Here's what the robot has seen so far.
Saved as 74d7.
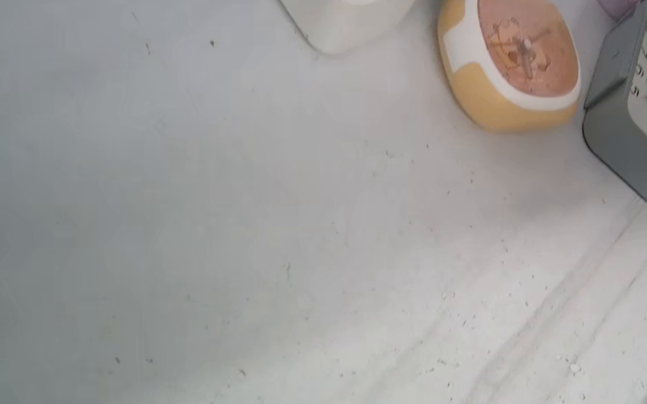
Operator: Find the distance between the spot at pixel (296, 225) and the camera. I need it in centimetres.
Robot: Approx. 25 centimeters.
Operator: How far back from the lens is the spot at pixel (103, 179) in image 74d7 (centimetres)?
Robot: Approx. 24 centimeters.
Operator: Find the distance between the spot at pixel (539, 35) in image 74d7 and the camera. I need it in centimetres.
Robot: Approx. 30 centimeters.
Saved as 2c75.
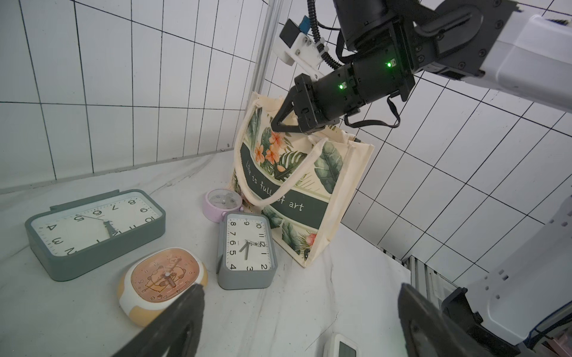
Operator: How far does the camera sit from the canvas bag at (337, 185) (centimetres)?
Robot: Approx. 36 centimeters.
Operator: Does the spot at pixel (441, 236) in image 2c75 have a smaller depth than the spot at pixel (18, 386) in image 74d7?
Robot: No.
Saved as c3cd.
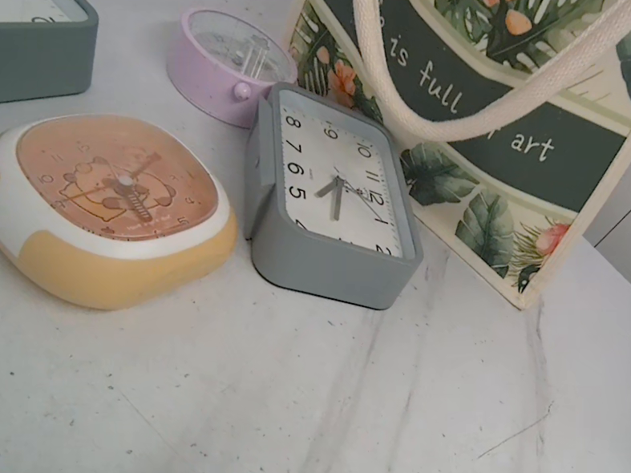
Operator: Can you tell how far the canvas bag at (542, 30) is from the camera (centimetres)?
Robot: Approx. 32 centimeters.
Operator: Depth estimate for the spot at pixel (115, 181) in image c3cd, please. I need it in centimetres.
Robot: Approx. 28 centimeters.
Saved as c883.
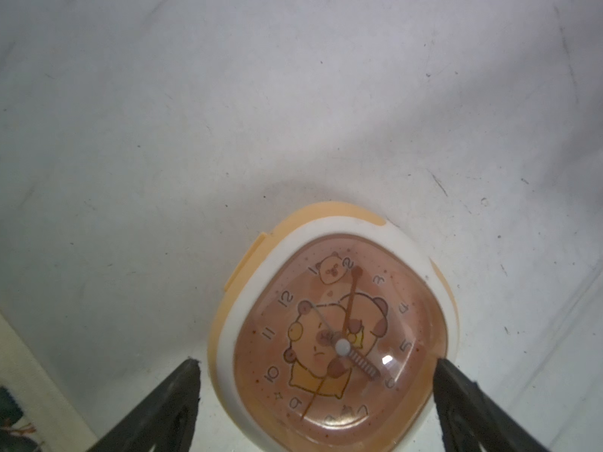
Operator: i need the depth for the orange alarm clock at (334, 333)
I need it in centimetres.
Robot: Approx. 10 centimeters.
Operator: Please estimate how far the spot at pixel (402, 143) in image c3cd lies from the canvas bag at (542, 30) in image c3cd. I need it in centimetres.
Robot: Approx. 13 centimeters.
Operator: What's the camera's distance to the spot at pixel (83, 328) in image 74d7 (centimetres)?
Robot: Approx. 22 centimeters.
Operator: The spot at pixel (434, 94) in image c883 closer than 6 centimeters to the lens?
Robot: No.
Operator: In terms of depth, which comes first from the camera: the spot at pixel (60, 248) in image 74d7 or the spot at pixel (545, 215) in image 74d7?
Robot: The spot at pixel (60, 248) in image 74d7.
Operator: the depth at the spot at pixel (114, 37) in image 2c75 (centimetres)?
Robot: Approx. 39 centimeters.
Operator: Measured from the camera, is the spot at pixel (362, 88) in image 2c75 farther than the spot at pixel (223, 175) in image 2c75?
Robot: No.
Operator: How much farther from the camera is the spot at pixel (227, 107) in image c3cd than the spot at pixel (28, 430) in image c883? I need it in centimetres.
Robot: 28 centimeters.
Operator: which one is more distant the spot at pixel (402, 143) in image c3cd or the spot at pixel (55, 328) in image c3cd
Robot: The spot at pixel (402, 143) in image c3cd.
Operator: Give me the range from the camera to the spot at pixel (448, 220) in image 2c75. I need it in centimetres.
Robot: Approx. 56 centimeters.
